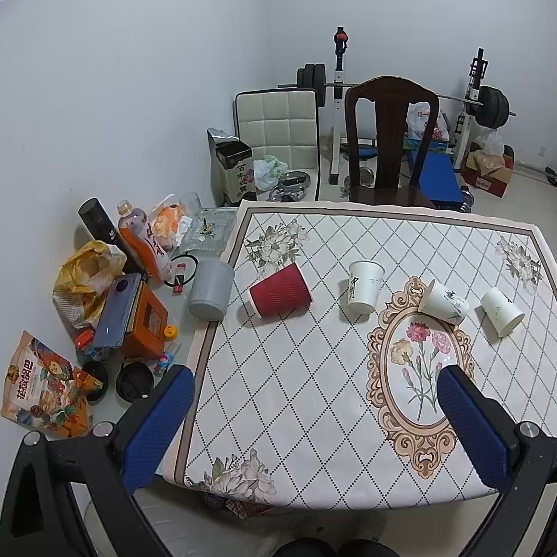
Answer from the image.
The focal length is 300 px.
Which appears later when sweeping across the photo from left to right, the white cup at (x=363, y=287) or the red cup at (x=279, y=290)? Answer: the white cup
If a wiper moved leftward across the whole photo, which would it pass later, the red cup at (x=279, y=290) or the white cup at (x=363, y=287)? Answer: the red cup
